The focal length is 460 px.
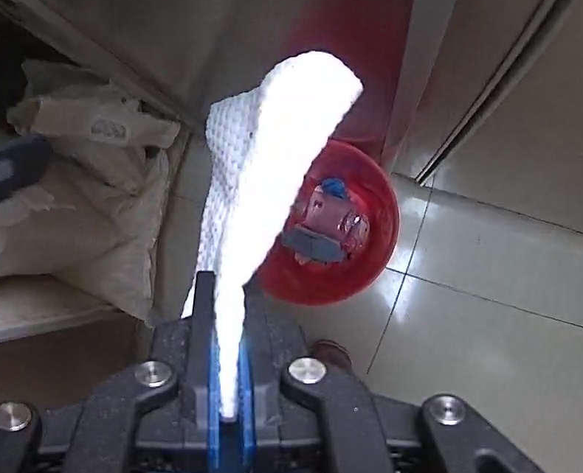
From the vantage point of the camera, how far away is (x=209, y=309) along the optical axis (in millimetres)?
103

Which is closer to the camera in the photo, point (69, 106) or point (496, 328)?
point (69, 106)

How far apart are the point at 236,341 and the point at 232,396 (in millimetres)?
13

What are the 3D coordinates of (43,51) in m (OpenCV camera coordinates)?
(-0.326, -0.239, 0.488)

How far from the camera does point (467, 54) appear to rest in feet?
0.681

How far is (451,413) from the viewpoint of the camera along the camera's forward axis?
7.2 cm

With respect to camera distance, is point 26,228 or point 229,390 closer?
point 229,390

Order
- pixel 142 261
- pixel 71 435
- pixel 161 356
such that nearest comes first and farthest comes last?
pixel 71 435
pixel 161 356
pixel 142 261

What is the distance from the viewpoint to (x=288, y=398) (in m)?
0.081

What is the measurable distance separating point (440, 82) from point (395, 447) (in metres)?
0.246

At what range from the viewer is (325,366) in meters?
0.084

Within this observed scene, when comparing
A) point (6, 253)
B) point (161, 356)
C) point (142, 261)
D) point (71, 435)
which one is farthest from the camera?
point (142, 261)

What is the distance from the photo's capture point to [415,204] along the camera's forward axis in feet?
2.553

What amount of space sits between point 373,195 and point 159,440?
611mm

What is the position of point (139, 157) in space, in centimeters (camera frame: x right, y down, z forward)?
(-24.0, -12.3, 67.2)

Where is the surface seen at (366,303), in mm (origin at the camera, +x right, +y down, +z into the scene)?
(135, 121, 793)

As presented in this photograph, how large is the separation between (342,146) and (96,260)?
416 mm

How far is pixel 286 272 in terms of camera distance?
2.193ft

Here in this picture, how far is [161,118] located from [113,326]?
1.153 ft

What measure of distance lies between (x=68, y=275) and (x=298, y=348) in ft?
2.143

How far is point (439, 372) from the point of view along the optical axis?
769 mm

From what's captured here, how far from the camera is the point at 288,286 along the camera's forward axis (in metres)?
0.625

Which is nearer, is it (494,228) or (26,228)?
(26,228)
